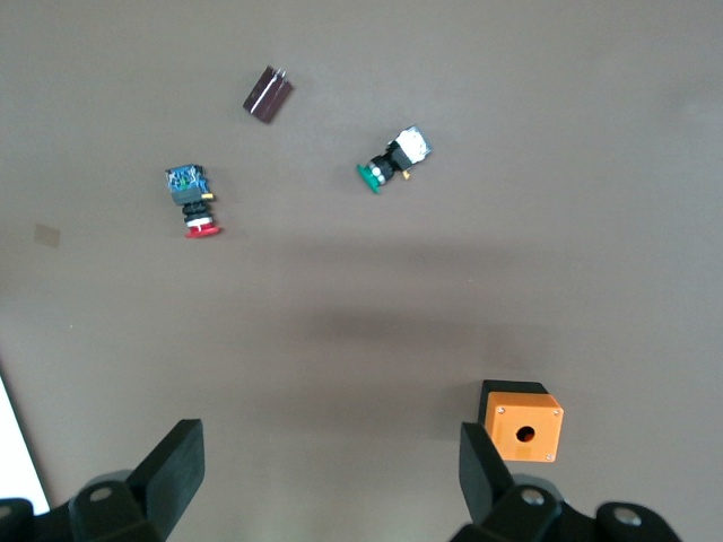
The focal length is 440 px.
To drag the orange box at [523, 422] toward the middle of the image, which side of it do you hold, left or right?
Left.
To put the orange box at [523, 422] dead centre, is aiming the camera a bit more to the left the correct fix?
No.
